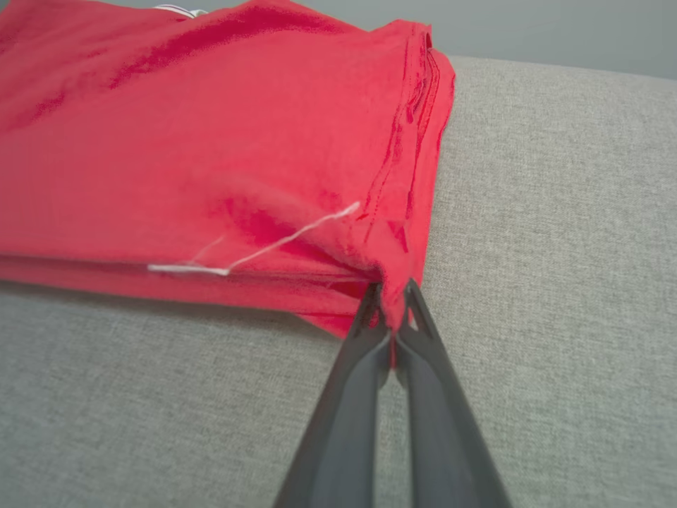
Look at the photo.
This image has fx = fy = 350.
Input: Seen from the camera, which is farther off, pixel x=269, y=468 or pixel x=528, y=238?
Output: pixel x=528, y=238
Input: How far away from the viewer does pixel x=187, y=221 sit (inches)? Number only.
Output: 6.2
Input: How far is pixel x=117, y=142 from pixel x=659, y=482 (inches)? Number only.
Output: 11.0
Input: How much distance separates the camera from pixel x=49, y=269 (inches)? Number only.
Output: 6.3
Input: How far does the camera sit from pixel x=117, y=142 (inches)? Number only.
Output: 7.7
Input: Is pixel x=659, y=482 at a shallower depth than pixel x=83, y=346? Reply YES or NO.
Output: YES
